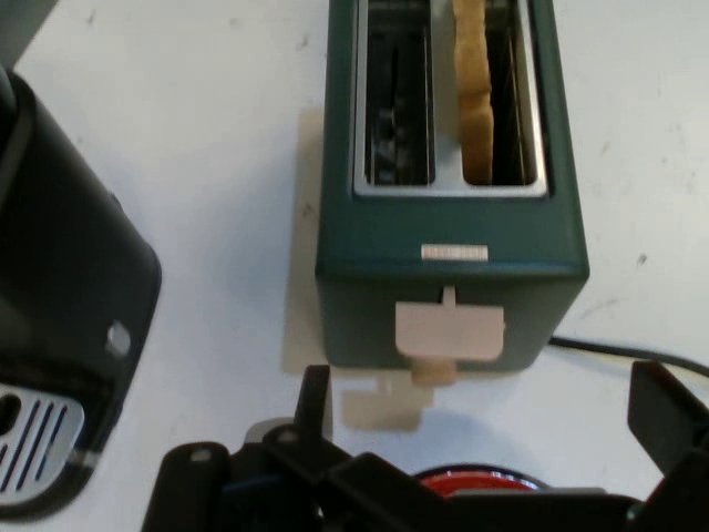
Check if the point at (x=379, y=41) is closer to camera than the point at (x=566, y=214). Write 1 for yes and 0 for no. 0
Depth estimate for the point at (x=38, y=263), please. 33.1 centimeters
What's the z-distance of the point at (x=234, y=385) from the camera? 44.8 centimeters
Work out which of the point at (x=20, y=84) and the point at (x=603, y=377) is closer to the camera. the point at (x=20, y=84)
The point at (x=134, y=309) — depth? 44.0 centimeters
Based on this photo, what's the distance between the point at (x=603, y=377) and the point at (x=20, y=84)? 38.0 centimeters
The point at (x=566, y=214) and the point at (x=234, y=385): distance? 24.6 centimeters
